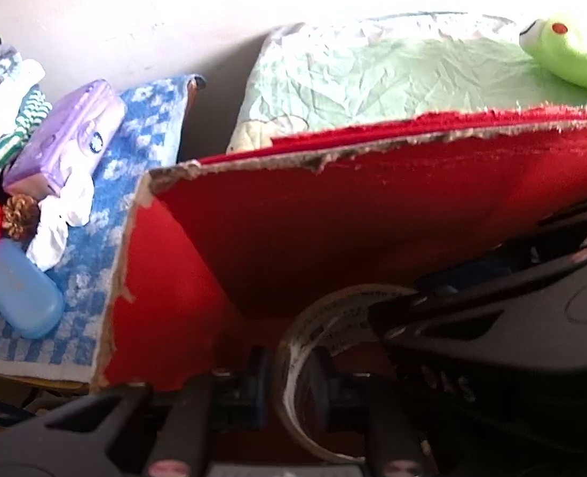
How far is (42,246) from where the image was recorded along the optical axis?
0.337 meters

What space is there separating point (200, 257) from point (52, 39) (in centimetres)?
60.7

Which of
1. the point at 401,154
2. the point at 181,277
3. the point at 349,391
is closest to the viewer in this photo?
the point at 349,391

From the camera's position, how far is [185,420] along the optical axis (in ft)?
0.245

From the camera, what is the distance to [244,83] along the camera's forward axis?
1.974 feet

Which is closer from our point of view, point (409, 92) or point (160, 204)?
point (160, 204)

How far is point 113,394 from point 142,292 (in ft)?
0.161

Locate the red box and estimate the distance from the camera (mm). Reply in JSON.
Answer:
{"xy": [330, 235], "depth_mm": 172}

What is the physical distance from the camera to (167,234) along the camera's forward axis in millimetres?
153

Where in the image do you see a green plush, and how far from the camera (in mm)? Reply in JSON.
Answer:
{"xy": [581, 58], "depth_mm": 282}

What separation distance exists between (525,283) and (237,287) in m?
0.152

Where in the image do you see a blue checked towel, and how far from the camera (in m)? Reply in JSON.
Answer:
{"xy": [138, 154], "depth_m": 0.411}

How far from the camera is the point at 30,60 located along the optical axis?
1.552ft

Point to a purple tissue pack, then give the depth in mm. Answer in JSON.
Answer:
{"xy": [74, 144], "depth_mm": 380}

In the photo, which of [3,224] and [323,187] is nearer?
[323,187]

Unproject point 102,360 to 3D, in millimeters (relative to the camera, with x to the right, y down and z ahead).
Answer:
(-55, 34, 100)

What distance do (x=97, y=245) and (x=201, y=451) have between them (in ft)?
1.058

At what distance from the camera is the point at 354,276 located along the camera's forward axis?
0.199 metres

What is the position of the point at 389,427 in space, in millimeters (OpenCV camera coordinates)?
(19, 37, 71)

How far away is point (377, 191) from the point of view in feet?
0.491

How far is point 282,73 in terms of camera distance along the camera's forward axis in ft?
1.402
